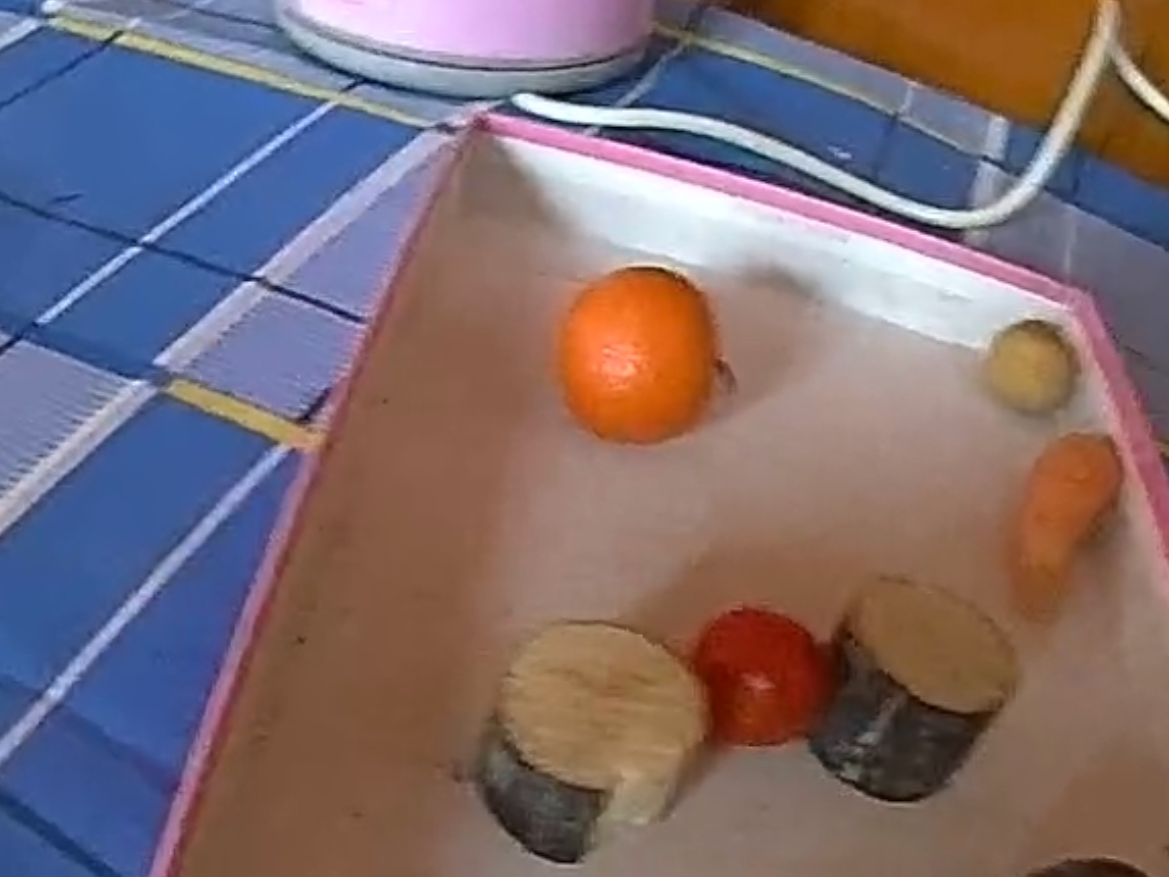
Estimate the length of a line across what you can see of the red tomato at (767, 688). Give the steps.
Real size ≈ 2.5 cm
Edge pixels: (743, 607), (784, 741)
Size in the image = √((784 - 743)² + (741 - 607)²) = 140 px
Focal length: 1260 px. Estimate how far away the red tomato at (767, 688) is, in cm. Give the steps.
Depth = focal length · real size / size in the image = 1260 · 2.5 / 140 = 22.5 cm
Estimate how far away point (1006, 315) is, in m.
0.342
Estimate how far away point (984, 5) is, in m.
0.497
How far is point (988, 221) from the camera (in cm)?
40.2
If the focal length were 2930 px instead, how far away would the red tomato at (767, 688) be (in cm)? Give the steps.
Depth = focal length · real size / size in the image = 2930 · 2.5 / 140 = 52.3 cm
